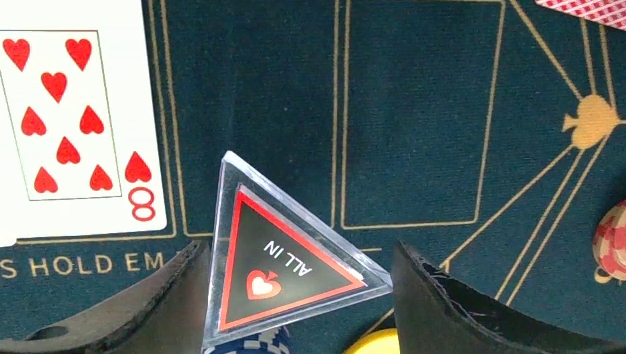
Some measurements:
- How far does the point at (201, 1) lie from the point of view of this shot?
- Approximately 5.8 in.
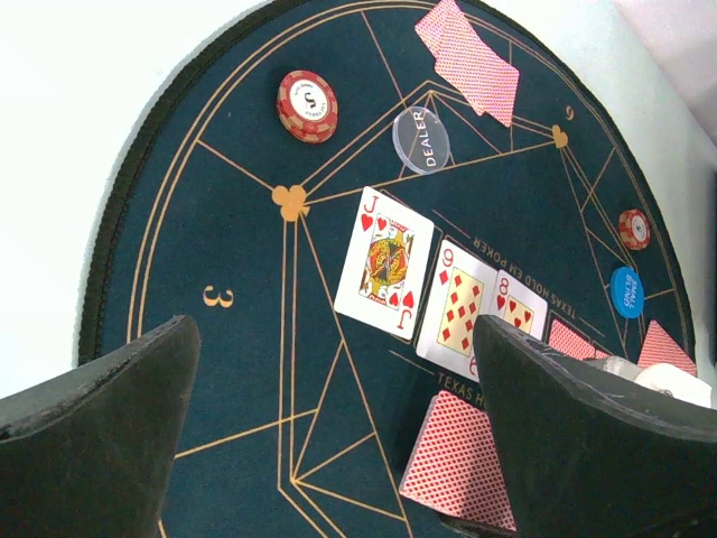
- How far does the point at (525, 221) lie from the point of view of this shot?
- Approximately 16.2 in.
